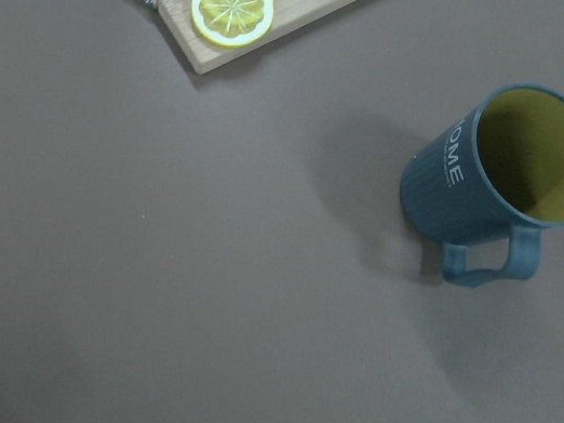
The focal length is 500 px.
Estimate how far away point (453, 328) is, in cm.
33.5
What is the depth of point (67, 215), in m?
0.32
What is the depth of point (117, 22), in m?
0.37
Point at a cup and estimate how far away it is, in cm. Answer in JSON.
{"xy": [506, 174], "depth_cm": 35.7}
